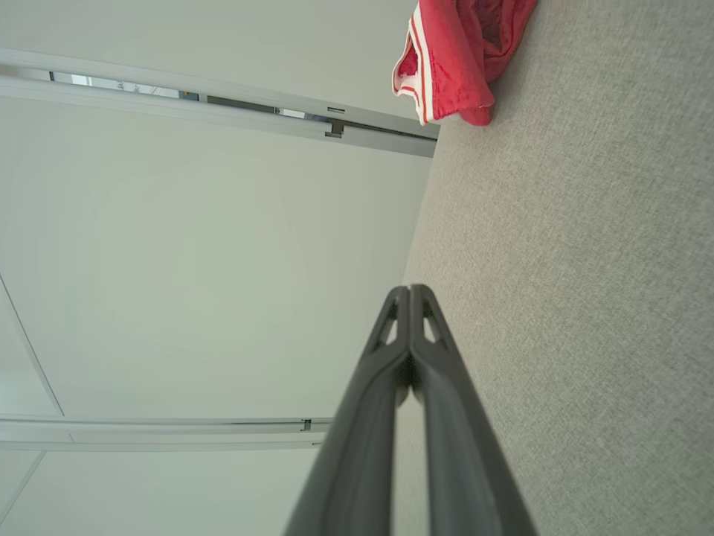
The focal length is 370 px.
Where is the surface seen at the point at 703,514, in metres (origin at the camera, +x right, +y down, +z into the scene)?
(0.132, 0.094, 0.121)

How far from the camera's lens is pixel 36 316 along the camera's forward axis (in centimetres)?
85.6

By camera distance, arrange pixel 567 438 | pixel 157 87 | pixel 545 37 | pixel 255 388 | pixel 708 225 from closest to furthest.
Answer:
pixel 708 225, pixel 567 438, pixel 545 37, pixel 157 87, pixel 255 388

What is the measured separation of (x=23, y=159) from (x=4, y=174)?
5.0cm

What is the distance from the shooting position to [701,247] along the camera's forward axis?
0.404 feet

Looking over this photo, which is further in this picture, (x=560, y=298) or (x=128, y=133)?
(x=128, y=133)

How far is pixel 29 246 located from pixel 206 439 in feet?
2.25

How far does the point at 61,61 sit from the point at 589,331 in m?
0.81

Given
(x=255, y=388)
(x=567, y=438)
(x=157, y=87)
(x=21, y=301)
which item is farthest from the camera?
(x=255, y=388)

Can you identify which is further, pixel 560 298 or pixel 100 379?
pixel 100 379

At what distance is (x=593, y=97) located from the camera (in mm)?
180

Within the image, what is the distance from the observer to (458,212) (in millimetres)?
344

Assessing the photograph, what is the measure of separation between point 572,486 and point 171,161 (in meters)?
0.79

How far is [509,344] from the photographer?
0.24 metres

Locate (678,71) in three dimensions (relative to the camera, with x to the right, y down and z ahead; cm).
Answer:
(13.2, -8.1, 13.3)

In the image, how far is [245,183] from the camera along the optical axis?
77.2cm

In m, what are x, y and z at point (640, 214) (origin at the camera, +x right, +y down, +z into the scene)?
(0.125, -0.024, 0.148)

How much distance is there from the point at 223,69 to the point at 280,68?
0.10m

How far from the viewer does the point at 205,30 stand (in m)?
0.62

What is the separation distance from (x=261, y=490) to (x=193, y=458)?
21.8 centimetres

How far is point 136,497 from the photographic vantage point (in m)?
1.01

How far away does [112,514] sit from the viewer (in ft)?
3.24

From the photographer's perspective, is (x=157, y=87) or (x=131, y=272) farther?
(x=131, y=272)
